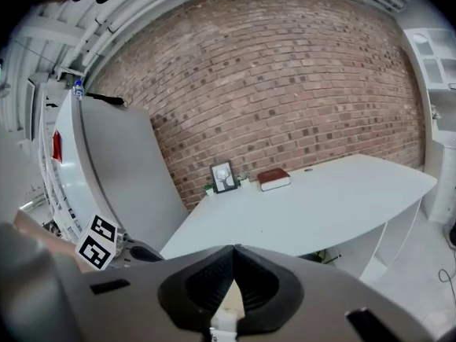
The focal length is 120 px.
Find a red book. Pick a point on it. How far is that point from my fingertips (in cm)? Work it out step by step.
Where the fingertips would meet: pixel (227, 243), depth: about 10.7 cm
Red book: pixel (275, 178), depth: about 61.5 cm
Ahead = object depth - fingertip depth = 61.5 - 10.7 = 50.8 cm
Right of the fingertips: about 22.4 cm
Down from the fingertips: about -10.5 cm
Total distance = sqrt(ahead^2 + right^2 + down^2) = sqrt(50.8^2 + 22.4^2 + (-10.5)^2) = 56.5 cm
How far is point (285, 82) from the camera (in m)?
0.57
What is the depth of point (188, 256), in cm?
7.8
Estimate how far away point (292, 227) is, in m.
0.33
